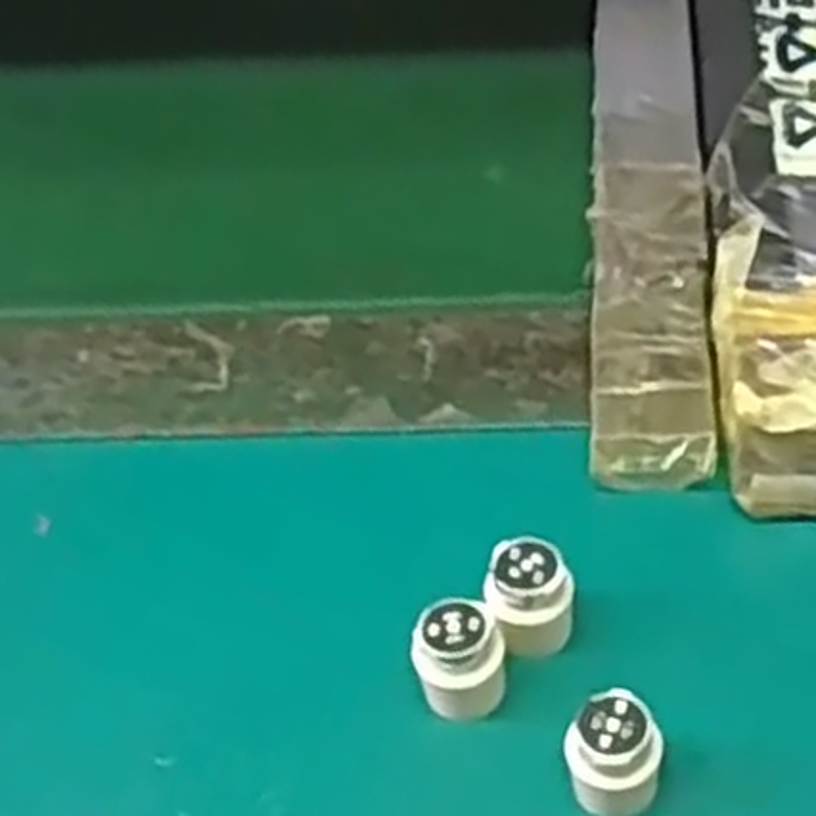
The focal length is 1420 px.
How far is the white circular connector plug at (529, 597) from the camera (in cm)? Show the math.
Opposite edges: (529, 535), (529, 658)
Real size ~ 3.0 cm
Apparent size = 658 - 535 = 123 px
Depth = focal length * real size / apparent size = 1420 * 3.0 / 123 = 34.6 cm
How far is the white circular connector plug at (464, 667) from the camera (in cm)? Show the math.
Opposite edges: (458, 597), (458, 721)
Real size ~ 3.0 cm
Apparent size = 721 - 597 = 124 px
Depth = focal length * real size / apparent size = 1420 * 3.0 / 124 = 34.4 cm
